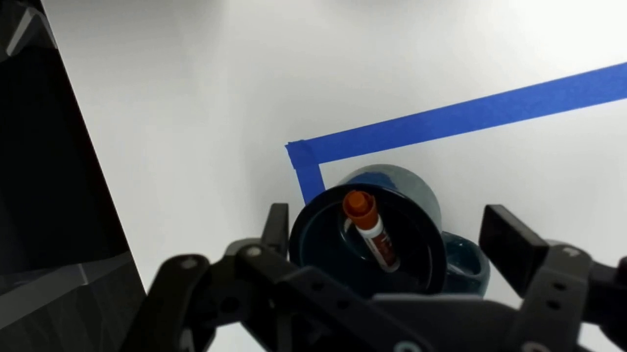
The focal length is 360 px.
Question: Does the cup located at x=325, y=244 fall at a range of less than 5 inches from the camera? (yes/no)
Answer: No.

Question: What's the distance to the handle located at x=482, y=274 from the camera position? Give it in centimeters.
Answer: Around 23.8 centimeters.

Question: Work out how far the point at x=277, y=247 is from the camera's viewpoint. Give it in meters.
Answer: Around 0.125 meters.

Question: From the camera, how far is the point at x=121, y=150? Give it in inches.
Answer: Around 15.6 inches.

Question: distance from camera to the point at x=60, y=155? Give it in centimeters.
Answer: Around 63.2 centimeters.

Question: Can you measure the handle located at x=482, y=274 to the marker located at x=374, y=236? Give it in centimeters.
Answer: Around 7.8 centimeters.

